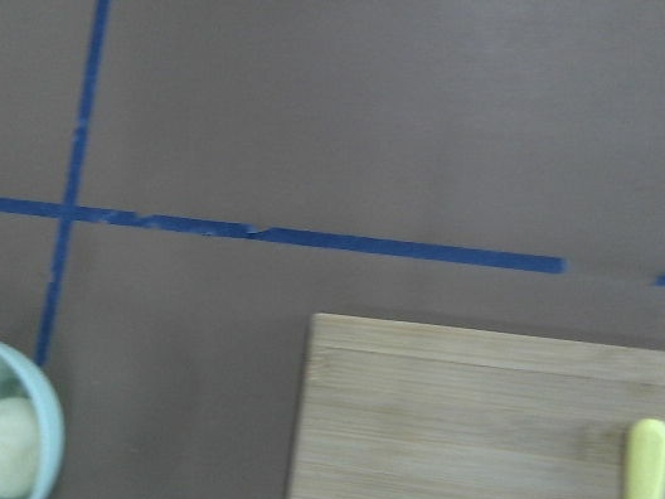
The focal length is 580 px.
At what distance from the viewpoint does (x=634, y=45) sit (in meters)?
0.373

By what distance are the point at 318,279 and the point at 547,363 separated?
0.476 feet

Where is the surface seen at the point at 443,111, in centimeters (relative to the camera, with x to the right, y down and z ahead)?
(7.2, -8.9, 37.8)

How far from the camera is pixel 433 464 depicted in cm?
34.2

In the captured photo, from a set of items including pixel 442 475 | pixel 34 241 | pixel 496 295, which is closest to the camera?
pixel 442 475

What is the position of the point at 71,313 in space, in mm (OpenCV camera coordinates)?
(-174, 42, 382)

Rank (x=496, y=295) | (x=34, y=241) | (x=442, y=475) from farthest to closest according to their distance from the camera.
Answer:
(x=34, y=241)
(x=496, y=295)
(x=442, y=475)

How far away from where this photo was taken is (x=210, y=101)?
15.31 inches

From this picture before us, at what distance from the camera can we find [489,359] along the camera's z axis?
1.136 ft

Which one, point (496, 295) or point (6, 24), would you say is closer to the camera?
point (496, 295)

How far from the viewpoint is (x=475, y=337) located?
349 millimetres

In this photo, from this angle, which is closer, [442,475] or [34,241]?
[442,475]

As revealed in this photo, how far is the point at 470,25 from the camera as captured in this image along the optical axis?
0.381 m

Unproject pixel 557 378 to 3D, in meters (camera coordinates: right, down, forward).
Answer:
(0.130, 0.075, 0.343)

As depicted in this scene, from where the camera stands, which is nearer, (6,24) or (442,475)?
(442,475)

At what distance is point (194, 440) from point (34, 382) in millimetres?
103

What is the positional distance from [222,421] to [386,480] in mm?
108

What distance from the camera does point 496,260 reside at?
14.45 inches

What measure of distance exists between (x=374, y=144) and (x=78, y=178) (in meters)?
0.201

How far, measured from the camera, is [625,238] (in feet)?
1.191

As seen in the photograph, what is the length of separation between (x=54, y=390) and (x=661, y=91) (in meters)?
0.434

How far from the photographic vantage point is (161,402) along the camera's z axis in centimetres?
37.3

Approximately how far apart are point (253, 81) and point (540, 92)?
18.7cm
